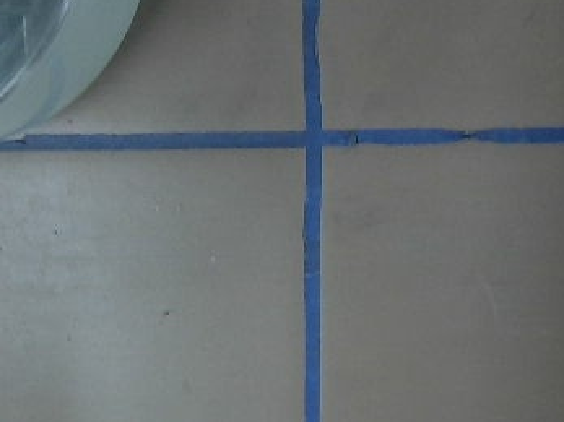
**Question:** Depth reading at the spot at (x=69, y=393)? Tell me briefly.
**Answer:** 50.5 centimetres.

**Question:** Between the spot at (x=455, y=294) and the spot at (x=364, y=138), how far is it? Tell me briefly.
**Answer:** Straight line: 11.7 centimetres.

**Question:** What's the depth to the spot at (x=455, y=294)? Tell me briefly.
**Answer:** Around 48.5 centimetres.

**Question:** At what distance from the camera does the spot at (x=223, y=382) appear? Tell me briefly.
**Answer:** Maybe 50.1 centimetres.

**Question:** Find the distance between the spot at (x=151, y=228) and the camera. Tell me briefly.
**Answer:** The camera is 47.8 centimetres from the spot at (x=151, y=228).

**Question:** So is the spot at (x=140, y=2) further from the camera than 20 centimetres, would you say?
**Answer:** yep

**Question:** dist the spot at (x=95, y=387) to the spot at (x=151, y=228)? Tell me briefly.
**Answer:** Close to 12.0 centimetres.

